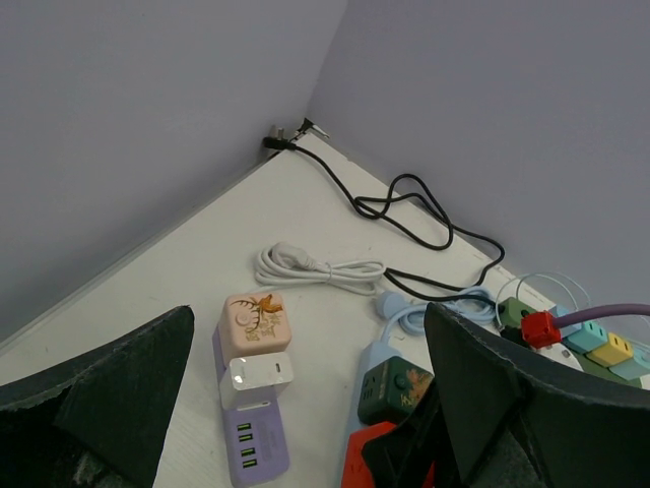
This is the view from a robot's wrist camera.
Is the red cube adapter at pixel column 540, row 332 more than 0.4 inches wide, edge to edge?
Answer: yes
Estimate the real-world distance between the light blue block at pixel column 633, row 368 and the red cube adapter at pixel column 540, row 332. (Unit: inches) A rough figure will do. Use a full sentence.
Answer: The straight-line distance between the light blue block at pixel column 633, row 368 and the red cube adapter at pixel column 540, row 332 is 18 inches.
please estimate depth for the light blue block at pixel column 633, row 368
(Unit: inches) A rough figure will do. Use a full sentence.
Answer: From the lens, the light blue block at pixel column 633, row 368 is about 22 inches away.
